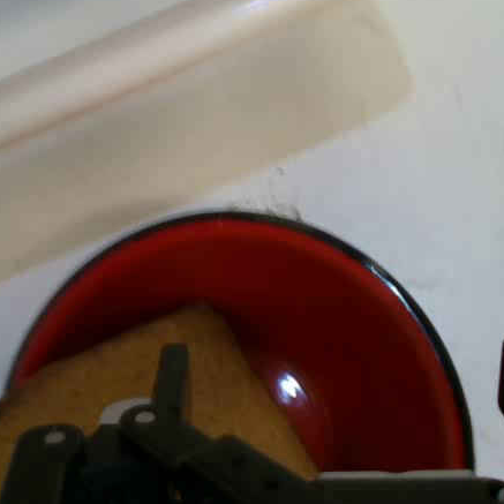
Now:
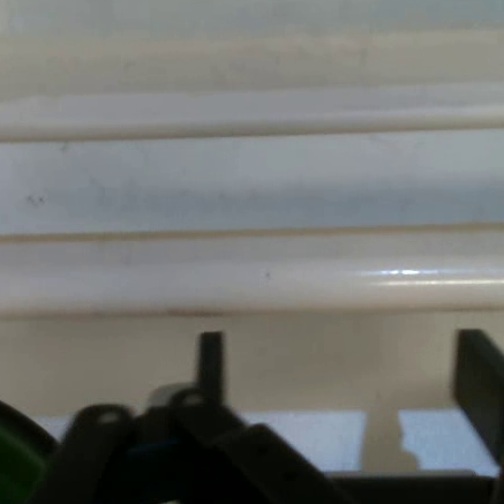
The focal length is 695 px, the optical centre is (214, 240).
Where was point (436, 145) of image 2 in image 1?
[25, 48]
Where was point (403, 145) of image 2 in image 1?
out of view
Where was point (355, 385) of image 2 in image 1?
[2, 260]
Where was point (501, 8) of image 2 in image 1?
out of view
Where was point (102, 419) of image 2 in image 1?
on the gripper
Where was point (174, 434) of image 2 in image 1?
on the gripper
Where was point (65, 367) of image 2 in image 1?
out of view
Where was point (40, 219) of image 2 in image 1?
out of view
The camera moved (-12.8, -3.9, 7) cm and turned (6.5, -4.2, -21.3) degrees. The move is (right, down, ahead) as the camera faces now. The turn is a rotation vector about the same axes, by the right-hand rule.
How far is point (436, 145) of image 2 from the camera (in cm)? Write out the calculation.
Match in image 1: (25, 48)
Lens distortion: small
Corrected for the turn = (25, 48) rotated by (-6.5, 4.2, 21.3) degrees = (147, 87)
Shift in x = 147 - 436 = -289 px
Pixels from centre = 147 - 214 = -67 px
Depth = (focal length × move right - pixels from centre × move ahead) / shift = (695 × (-12.8) - (-67) × 7) / (-289) = (-8896 - (-469)) / (-289) = -8427 / (-289) = 29.2 cm
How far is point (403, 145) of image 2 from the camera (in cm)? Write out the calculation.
Match in image 1: out of view, so can't triangulate
Depth ≈ 29.5 cm
